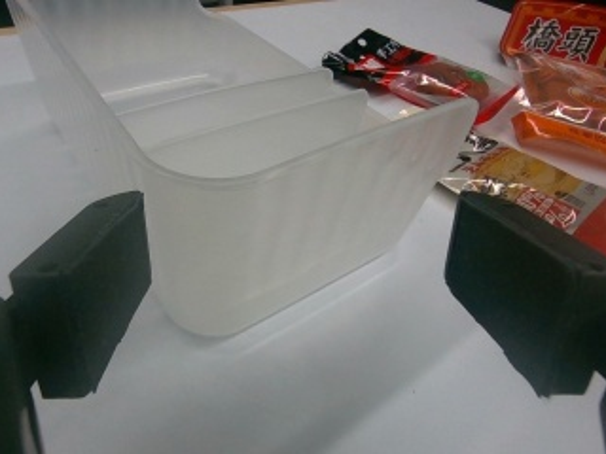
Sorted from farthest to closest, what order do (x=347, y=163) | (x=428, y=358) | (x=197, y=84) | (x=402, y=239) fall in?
(x=197, y=84), (x=402, y=239), (x=428, y=358), (x=347, y=163)

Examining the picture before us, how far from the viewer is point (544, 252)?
0.080 meters

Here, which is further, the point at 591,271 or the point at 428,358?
the point at 428,358

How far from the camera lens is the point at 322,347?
17.3 centimetres

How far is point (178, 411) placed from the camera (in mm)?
144

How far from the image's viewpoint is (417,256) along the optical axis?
222 mm

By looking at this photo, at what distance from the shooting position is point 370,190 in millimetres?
149

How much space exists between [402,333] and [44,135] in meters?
0.246

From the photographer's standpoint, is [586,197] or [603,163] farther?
[603,163]

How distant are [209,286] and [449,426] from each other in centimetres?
10.6

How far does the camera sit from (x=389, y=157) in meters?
0.140

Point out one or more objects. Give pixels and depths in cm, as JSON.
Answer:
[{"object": "bin", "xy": [250, 180], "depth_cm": 10.0}]

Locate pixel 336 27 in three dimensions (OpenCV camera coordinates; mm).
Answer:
(37, -228, 472)

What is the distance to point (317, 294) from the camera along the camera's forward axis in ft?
0.632

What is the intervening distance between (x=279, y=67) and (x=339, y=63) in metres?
0.120

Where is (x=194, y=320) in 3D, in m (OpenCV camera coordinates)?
(-0.041, 0.035, 0.150)

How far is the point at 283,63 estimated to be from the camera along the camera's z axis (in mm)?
257

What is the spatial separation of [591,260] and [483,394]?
11.5 centimetres
